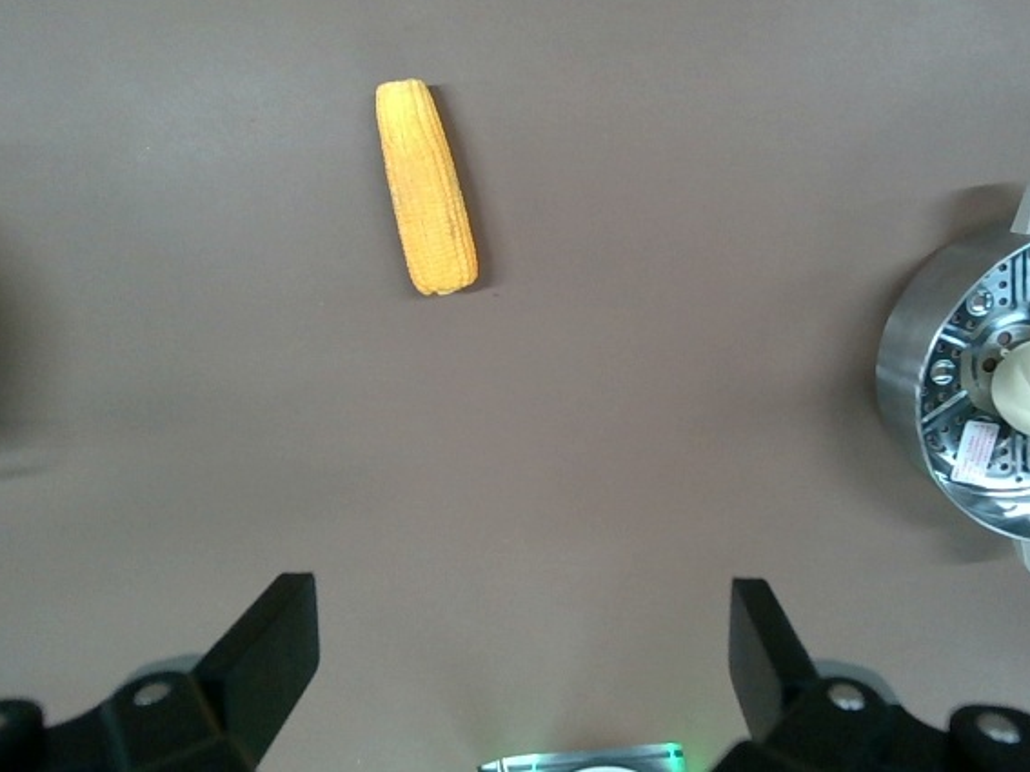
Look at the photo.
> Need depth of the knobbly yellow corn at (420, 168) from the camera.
About 20 in from the camera.
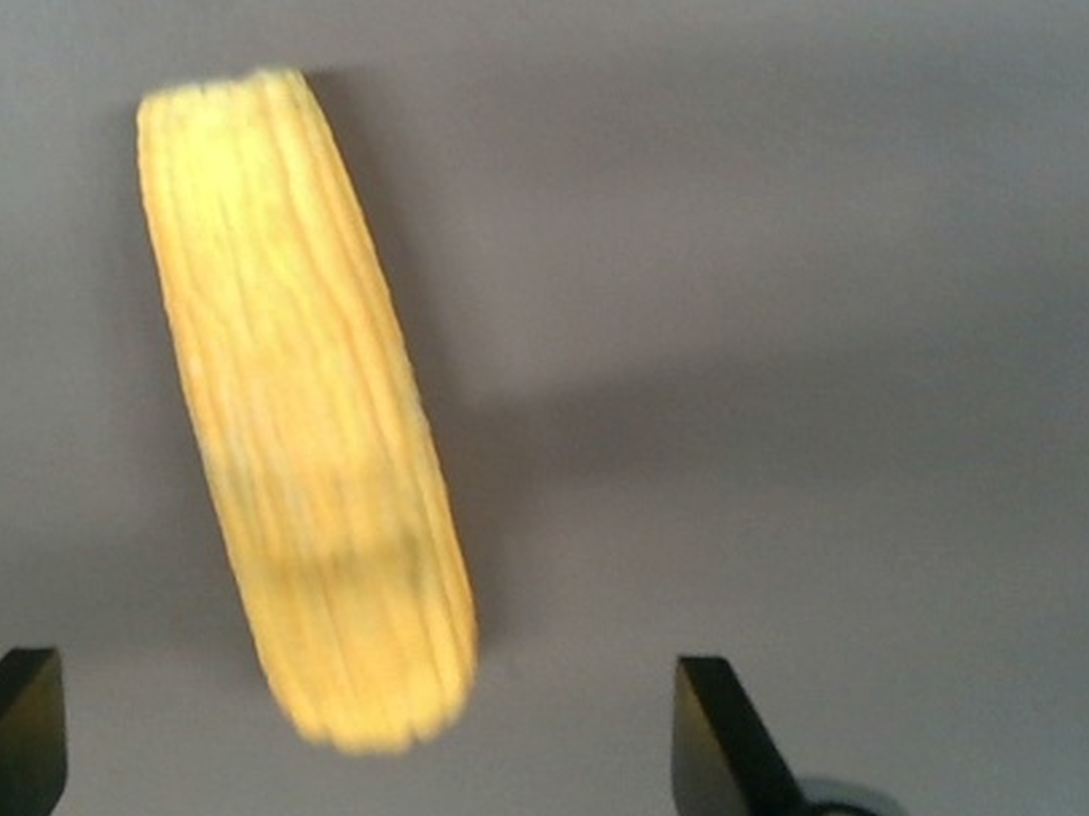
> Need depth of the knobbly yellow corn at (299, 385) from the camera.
About 8 in from the camera.
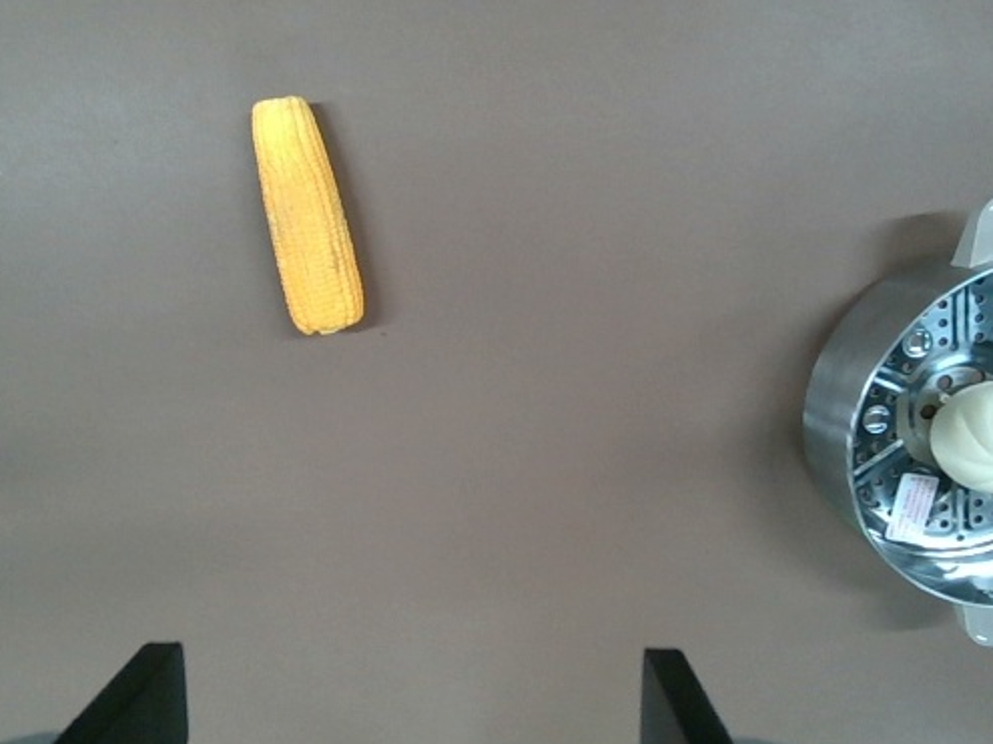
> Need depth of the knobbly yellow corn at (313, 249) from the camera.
About 20 in from the camera.
